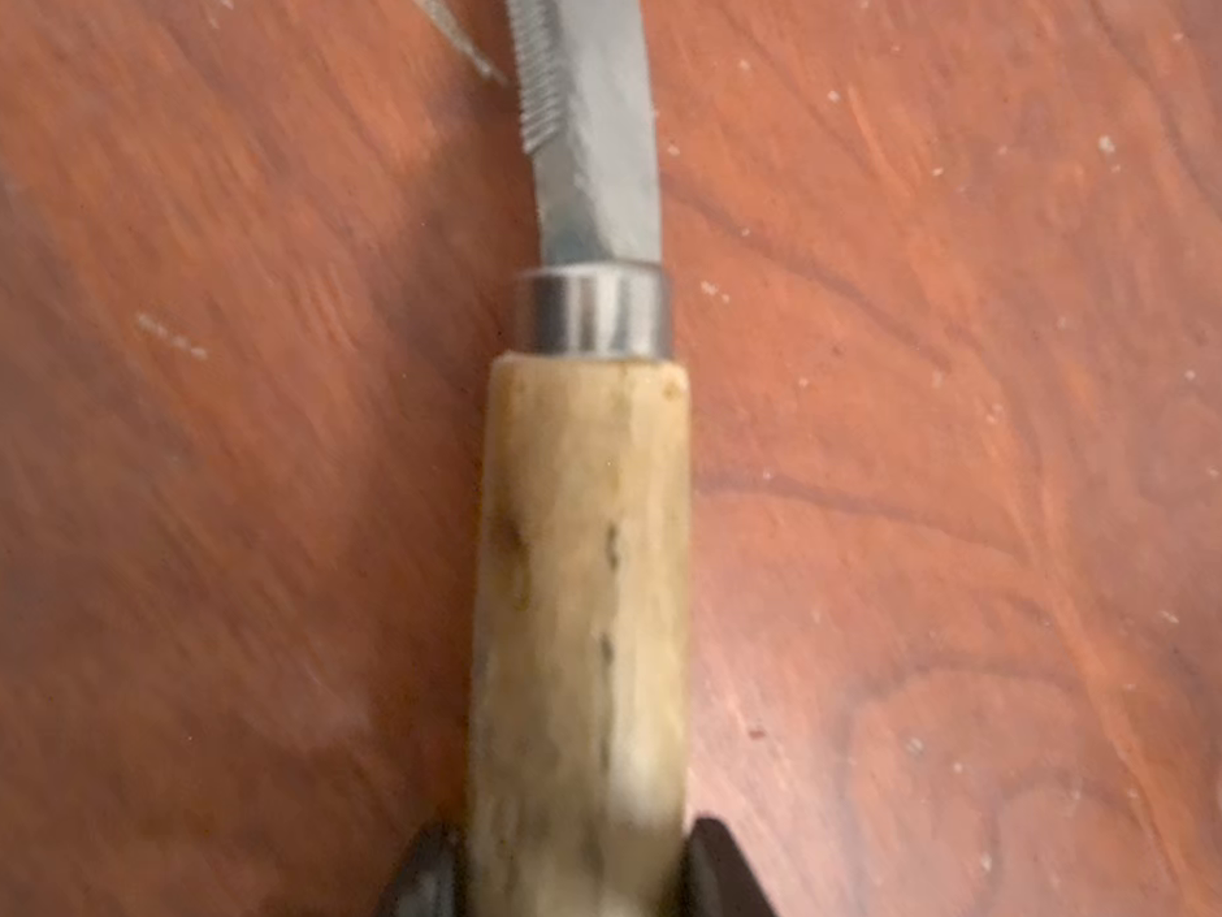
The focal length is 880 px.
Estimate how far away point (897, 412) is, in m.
0.123
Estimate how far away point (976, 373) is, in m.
0.129
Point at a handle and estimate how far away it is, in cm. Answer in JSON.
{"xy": [584, 554], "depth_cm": 8.2}
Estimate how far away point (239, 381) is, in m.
0.093
